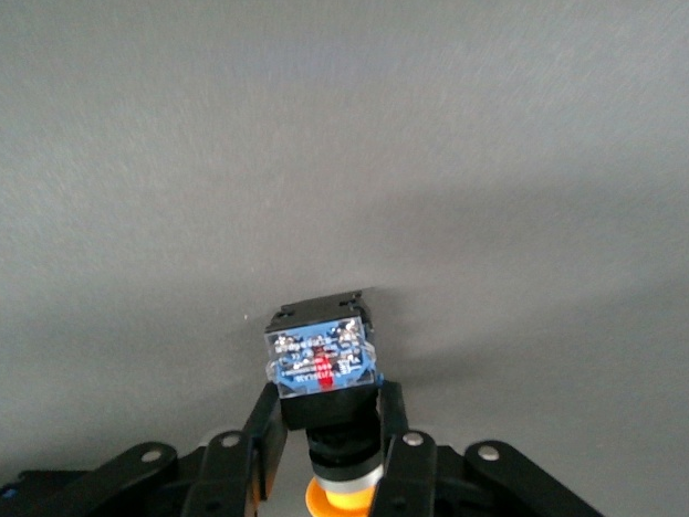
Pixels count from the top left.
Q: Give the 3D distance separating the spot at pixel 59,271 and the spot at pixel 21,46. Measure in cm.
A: 8.4 centimetres
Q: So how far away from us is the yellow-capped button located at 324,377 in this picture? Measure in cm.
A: 14.6 centimetres
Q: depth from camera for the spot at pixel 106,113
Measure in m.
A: 0.163 metres
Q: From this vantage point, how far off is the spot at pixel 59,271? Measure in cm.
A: 17.3 centimetres
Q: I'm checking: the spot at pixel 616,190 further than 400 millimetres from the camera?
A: nope
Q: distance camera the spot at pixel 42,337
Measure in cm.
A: 17.7 centimetres
